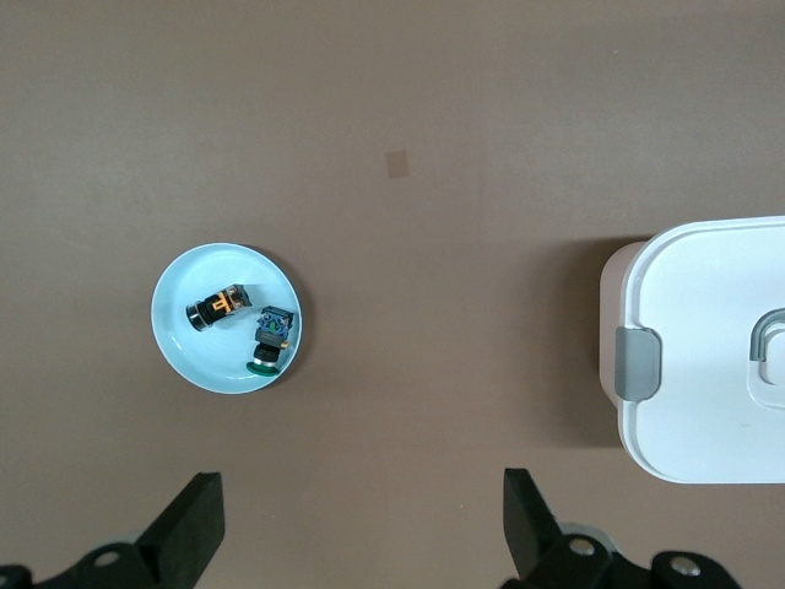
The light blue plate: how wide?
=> I'd estimate 184 mm.
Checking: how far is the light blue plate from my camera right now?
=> Looks like 595 mm.
